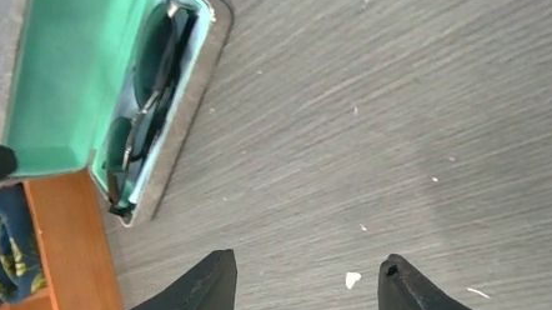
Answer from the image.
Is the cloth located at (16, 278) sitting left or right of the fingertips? left
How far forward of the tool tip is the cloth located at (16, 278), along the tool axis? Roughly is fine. about 0.12 meters
